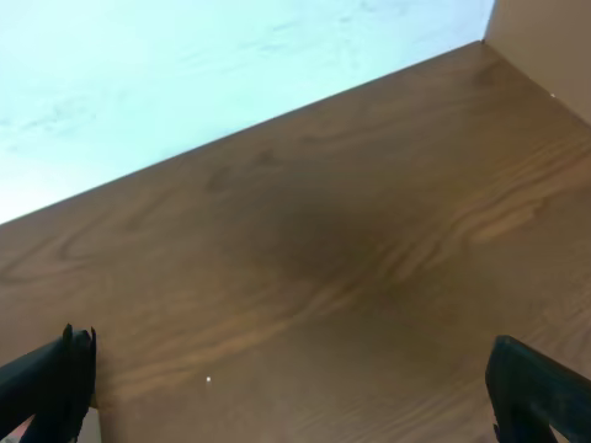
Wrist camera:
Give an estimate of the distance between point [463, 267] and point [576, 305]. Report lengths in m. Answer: 0.125 metres
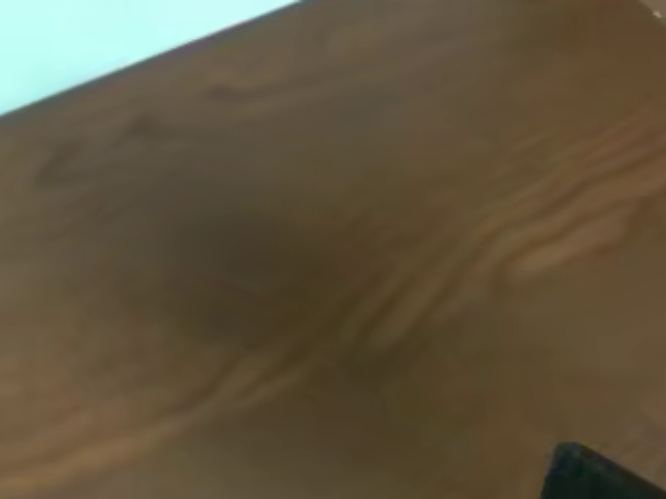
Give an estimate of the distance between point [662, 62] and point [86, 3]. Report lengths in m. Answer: 0.496 metres
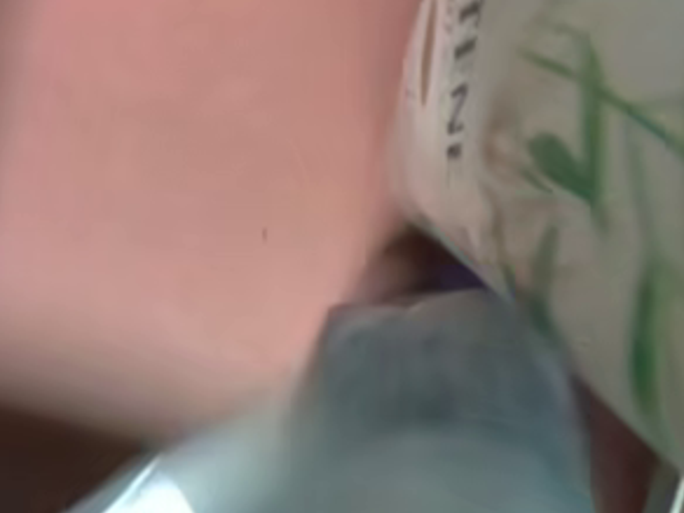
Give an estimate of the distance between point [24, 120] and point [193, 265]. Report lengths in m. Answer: 0.060 metres
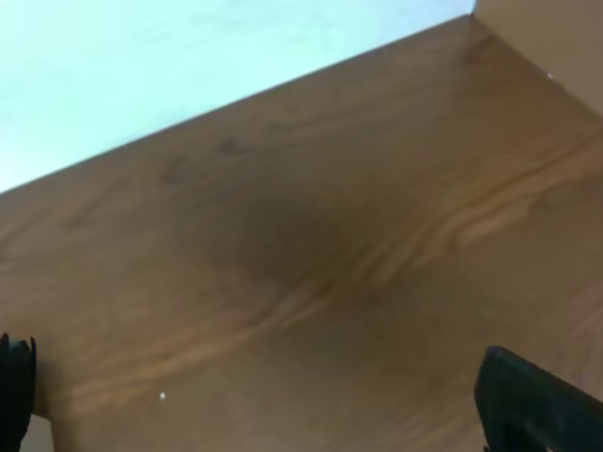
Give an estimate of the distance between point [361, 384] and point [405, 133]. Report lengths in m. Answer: 0.341 metres
